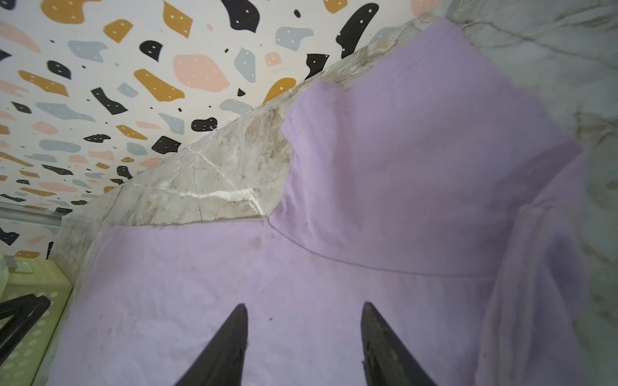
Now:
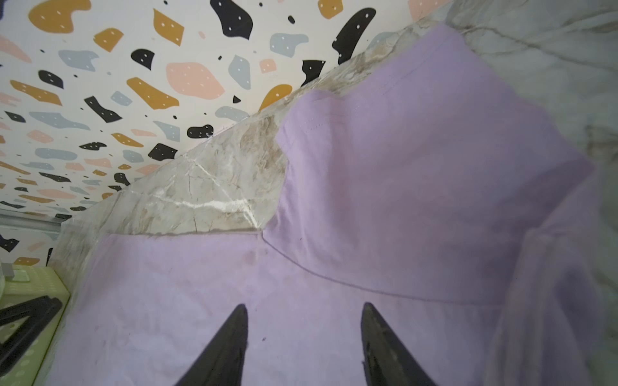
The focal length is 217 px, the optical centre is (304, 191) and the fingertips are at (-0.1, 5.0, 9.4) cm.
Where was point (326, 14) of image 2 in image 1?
[331, 8]
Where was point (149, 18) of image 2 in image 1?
[159, 10]
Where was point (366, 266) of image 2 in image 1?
[369, 246]
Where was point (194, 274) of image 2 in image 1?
[201, 261]
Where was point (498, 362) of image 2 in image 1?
[493, 325]
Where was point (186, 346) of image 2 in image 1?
[193, 329]
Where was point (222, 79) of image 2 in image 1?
[228, 72]
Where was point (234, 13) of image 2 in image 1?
[242, 7]
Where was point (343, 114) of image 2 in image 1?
[347, 104]
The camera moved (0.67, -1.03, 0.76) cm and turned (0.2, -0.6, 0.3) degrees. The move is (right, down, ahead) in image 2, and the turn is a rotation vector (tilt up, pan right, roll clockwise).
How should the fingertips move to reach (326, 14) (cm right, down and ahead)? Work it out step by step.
Match in image 1: (331, 8)
Lens distortion: small
Without the rotation = (331, 8) rotated by (-0.2, 0.6, -0.3) degrees = (332, 9)
Parallax in x = 332 - 326 = 6 px, too small to triangulate
Depth by eye: about 20.3 cm
Right of the camera: about 2.1 cm
Down from the camera: about -15.5 cm
Offset = (right, down, depth) - fingertips = (2.1, -15.5, 20.3) - (-0.1, 5.0, 9.4) = (2.2, -20.5, 10.9) cm
Between the fingers? no
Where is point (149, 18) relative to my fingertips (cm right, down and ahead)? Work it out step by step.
Match in image 1: (159, 10)
Lens distortion: small
Without the rotation = (159, 10) rotated by (-0.2, 0.6, -0.3) degrees = (162, 13)
Parallax in x = 162 - 149 = 13 px
Pixels from centre = 162 - 304 = -142 px
Depth = (focal length * move right - pixels from centre * move ahead) / parallax = (217 * 0.67 - (-142) * 0.76) / 13 = (145.39 - (-107.92)) / 13 = 253.31 / 13 = 19.5 cm
Right of the camera: about -13.9 cm
Down from the camera: about -14.6 cm
Offset = (right, down, depth) - fingertips = (-13.9, -14.6, 19.5) - (-0.1, 5.0, 9.4) = (-13.8, -19.6, 10.1) cm
Between the fingers? no
